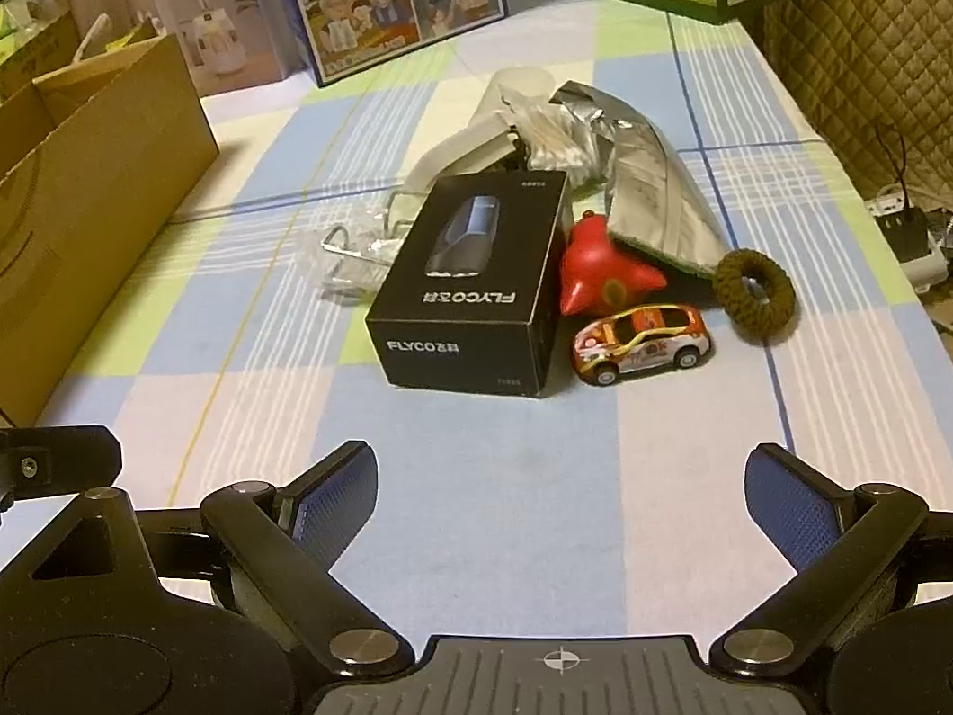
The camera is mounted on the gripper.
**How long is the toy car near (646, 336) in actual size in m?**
It's 0.063 metres long.

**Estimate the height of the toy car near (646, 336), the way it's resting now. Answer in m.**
It stands 0.021 metres high.

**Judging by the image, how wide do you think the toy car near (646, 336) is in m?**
Around 0.030 metres, I'd say.

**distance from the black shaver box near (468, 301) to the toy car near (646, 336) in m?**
Close to 0.083 metres.

